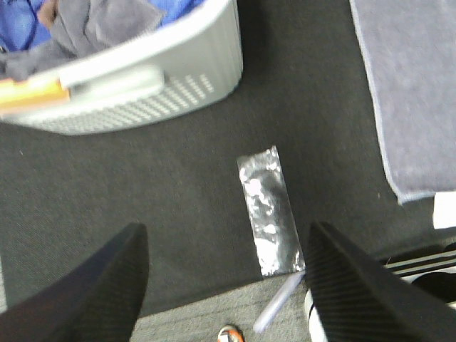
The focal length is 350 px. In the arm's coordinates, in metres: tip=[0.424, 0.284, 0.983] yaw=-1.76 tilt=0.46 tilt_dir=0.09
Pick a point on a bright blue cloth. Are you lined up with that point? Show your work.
Bright blue cloth: pixel (21, 30)
Spot straight below the gripper: (252, 204)
Error right in the image ≈ -0.238 m
Error up in the image ≈ 0.174 m
Image right, in the arm's axes = (cos(yaw), sin(yaw)) = (cos(-1.76), sin(-1.76)) = (-0.188, -0.982)
Image up, in the arm's axes = (-sin(yaw), cos(yaw)) = (0.982, -0.188)
Move = error right × image right + error up × image up = -0.238 × (-0.188, -0.982) + 0.174 × (0.982, -0.188) = (0.216, 0.201) m
Goal = tip + move = (0.424, 0.284) + (0.216, 0.201) = (0.640, 0.485) m
Distance to move = √(0.216² + 0.201²) = 0.295 m
Lined up (within 0.02 m)? 0.295 ≥ 0.02, so no
